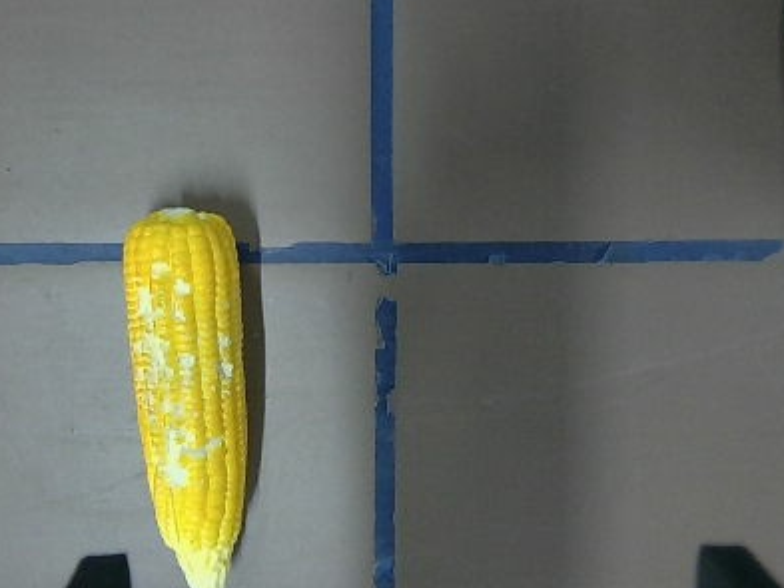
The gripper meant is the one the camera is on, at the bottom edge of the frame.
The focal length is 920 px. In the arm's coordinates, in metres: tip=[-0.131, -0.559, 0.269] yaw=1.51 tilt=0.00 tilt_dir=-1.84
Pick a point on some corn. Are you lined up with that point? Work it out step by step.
Corn: at (180, 252)
Spot straight below the gripper: (368, 296)
Error right in the image ≈ -0.079 m
Error up in the image ≈ 0.028 m
Image right, in the arm's axes = (cos(yaw), sin(yaw)) = (cos(1.51), sin(1.51)) = (0.061, 0.998)
Image up, in the arm's axes = (-sin(yaw), cos(yaw)) = (-0.998, 0.061)
Move = error right * image right + error up * image up = -0.079 * (0.061, 0.998) + 0.028 * (-0.998, 0.061) = (-0.033, -0.077) m
Target = tip + move = (-0.131, -0.559) + (-0.033, -0.077) = (-0.164, -0.636) m
Distance to move = sqrt((-0.033)^2 + (-0.077)^2) = 0.084 m
Lined up (within 0.02 m)? 0.084 >= 0.02, so no
